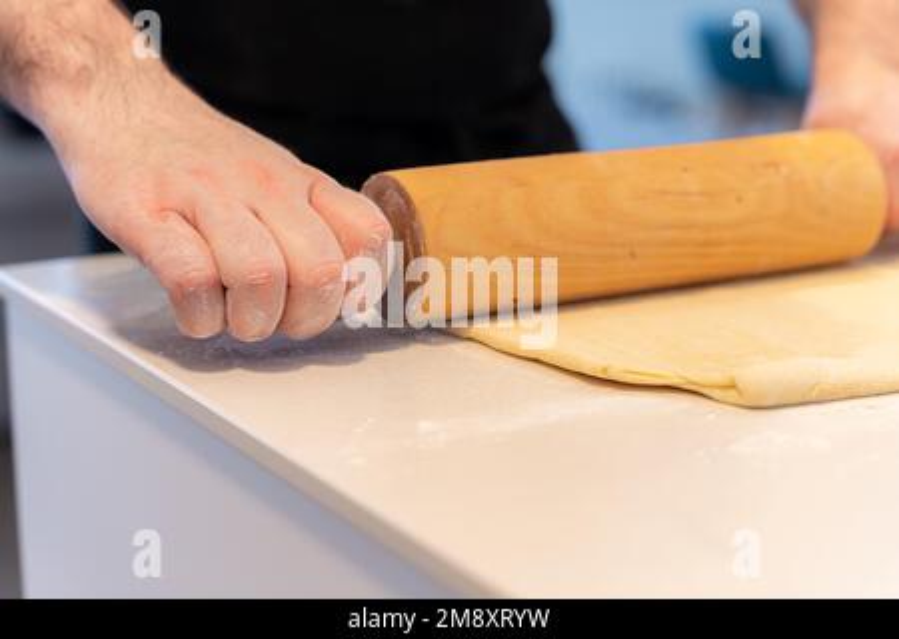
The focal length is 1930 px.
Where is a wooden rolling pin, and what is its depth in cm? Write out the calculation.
Location: (648, 210)
Edge pixels: (392, 218), (884, 202)
Span in the image = sqrt((884 - 392)^2 + (218 - 202)^2) = 492 px
Actual span ≈ 24.0 cm
Distance from the camera = focal length * actual span / span in the image = 1930 * 24.0 / 492 = 94.1 cm
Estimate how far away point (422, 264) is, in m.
0.880
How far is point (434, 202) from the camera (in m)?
0.890
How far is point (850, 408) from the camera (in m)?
0.795
